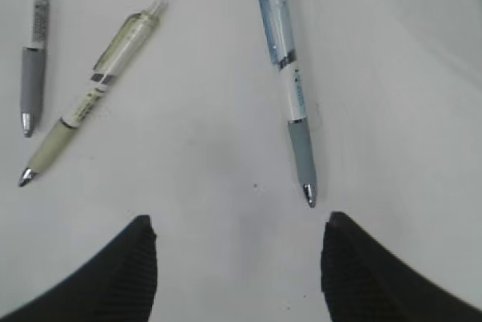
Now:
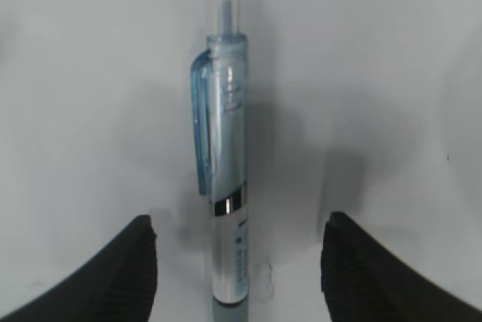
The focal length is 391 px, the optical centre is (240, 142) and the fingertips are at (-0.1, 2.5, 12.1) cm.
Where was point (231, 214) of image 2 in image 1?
[289, 65]
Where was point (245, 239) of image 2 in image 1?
[300, 80]
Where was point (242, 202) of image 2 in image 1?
[294, 58]
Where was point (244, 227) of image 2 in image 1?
[298, 72]
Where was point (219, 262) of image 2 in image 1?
[286, 97]
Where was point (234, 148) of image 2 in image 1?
[284, 26]
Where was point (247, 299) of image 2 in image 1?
[306, 119]
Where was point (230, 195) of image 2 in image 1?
[287, 55]
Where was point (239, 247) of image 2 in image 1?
[297, 84]
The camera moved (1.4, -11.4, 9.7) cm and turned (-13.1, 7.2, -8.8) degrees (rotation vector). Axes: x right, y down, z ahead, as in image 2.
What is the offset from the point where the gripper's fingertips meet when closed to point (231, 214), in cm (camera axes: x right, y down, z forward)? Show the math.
In image 1: (289, 65)
Lens distortion: small
Corrected for the turn = (289, 65) rotated by (13.1, -7.2, 8.8) degrees = (260, -27)
Parallax in y = -27 - 214 = -241 px
Pixels from centre = -27 - 142 = -169 px
Depth = (focal length · move down - pixels from centre · move ahead) / parallax = (391 · (-11.4) - (-169) · 9.7) / (-241) = (-4457.4 - (-1639.3)) / (-241) = -2818.1 / (-241) = 11.7 cm
Right of the camera = (x - centre x) · depth / focal length = (231 - 240) · 11.7 / 391 = -0.3 cm
Down from the camera = (y - centre y) · depth / focal length = (214 - 142) · 11.7 / 391 = 2.2 cm
From the fingertips = (right, down, depth) - fingertips = (-0.3, 2.2, 11.7) - (-0.1, 2.5, 12.1) = (-0.2, -0.3, -0.4) cm
Between the fingers? yes
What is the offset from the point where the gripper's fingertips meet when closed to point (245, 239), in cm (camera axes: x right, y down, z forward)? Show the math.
In image 1: (300, 80)
Lens distortion: small
Corrected for the turn = (300, 80) rotated by (13.1, -7.2, 8.8) degrees = (269, -8)
Parallax in y = -8 - 239 = -247 px
Pixels from centre = -8 - 142 = -150 px
Depth = (focal length · move down - pixels from centre · move ahead) / parallax = (391 · (-11.4) - (-150) · 9.7) / (-247) = (-4457.4 - (-1455)) / (-247) = -3002.4 / (-247) = 12.2 cm
Right of the camera = (x - centre x) · depth / focal length = (245 - 240) · 12.2 / 391 = 0.2 cm
Down from the camera = (y - centre y) · depth / focal length = (239 - 142) · 12.2 / 391 = 3.0 cm
From the fingertips = (right, down, depth) - fingertips = (0.2, 3.0, 12.2) - (-0.1, 2.5, 12.1) = (0.3, 0.5, 0.1) cm
Between the fingers? yes
